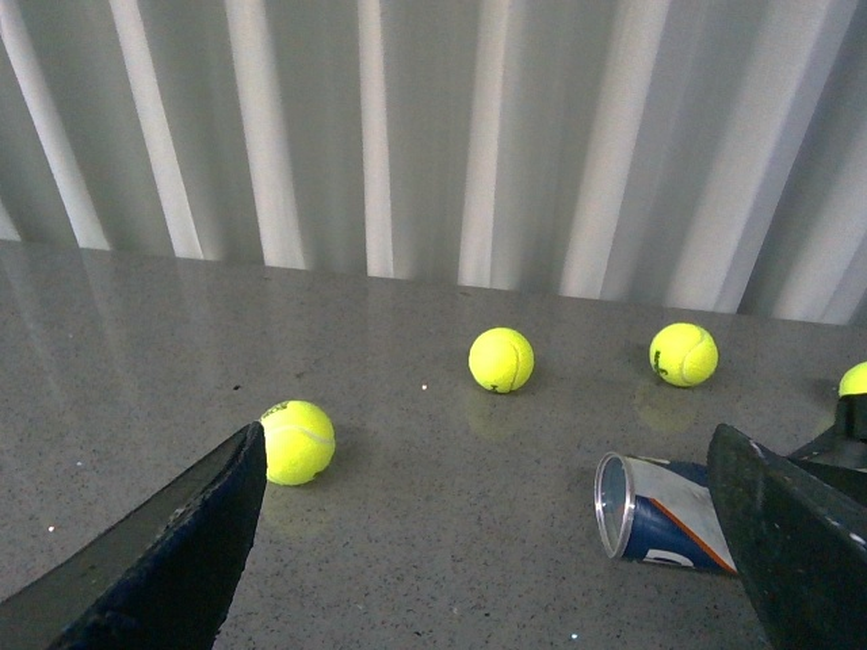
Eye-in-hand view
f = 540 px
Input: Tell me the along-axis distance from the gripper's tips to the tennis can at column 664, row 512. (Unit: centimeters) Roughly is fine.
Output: 18
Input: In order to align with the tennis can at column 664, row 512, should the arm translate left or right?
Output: right
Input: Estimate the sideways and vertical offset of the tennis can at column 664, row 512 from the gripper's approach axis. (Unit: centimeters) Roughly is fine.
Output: right 15, then down 22
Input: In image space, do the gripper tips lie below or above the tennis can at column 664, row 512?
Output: above
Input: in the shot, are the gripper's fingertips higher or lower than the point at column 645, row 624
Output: higher
